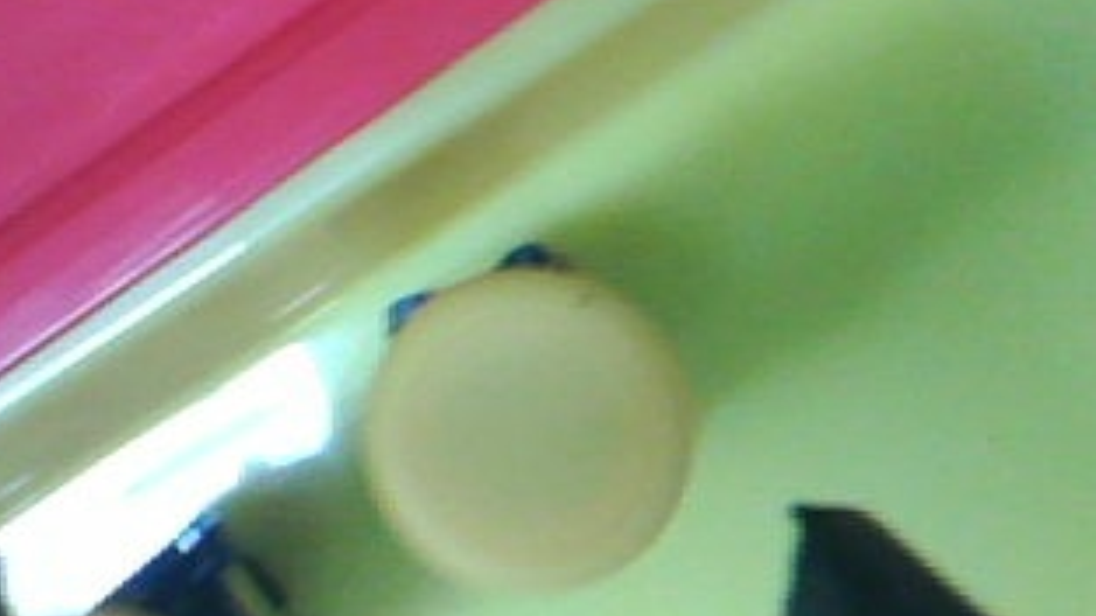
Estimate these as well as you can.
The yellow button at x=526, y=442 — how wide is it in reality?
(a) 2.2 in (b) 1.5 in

(b)

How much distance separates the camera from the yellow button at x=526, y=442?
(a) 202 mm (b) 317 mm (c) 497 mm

(a)

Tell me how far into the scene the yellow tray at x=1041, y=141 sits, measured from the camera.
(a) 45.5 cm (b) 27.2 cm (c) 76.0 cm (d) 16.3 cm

(b)

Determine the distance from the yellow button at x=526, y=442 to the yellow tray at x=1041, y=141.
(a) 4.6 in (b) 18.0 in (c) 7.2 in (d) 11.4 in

(a)

